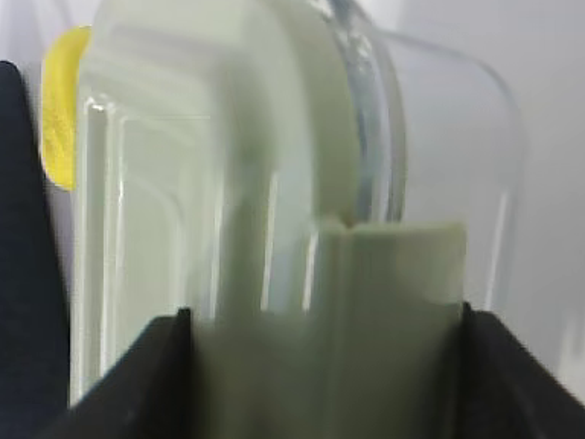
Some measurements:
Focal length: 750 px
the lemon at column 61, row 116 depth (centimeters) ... 28
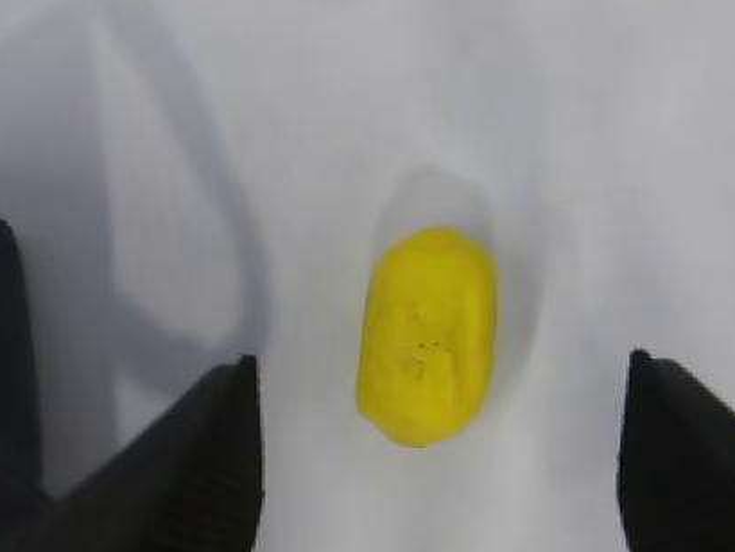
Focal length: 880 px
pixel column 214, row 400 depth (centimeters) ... 11
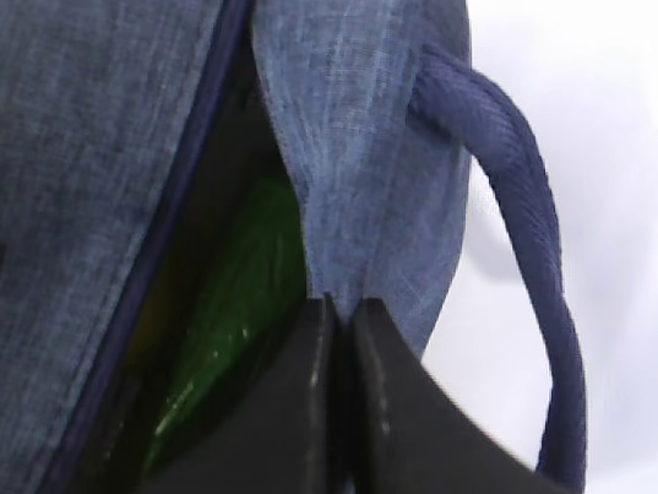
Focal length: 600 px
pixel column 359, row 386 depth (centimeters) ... 10
